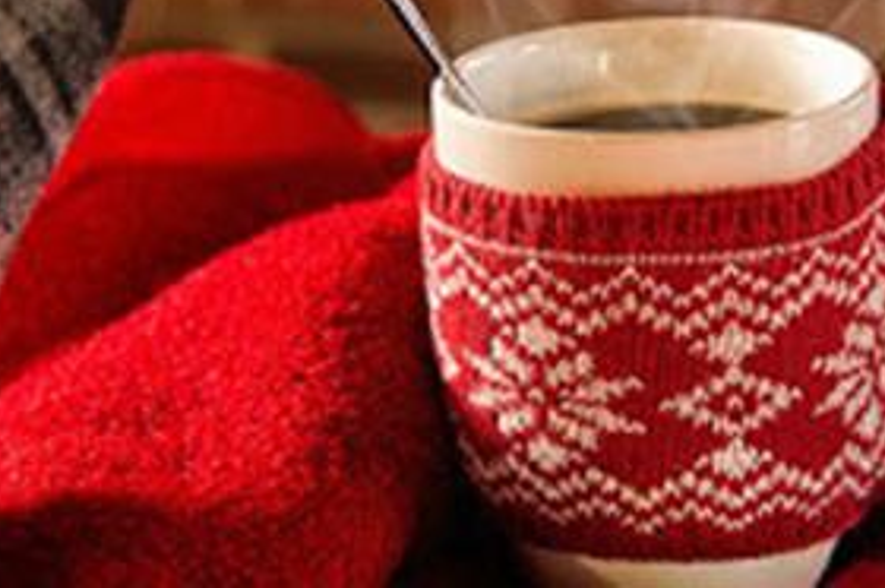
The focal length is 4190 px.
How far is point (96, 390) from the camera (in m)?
0.900
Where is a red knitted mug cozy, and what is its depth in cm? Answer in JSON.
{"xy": [681, 352], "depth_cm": 80.8}
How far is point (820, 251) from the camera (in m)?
0.808
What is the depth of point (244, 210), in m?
1.013
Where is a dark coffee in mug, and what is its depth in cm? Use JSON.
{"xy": [659, 118], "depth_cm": 85.1}
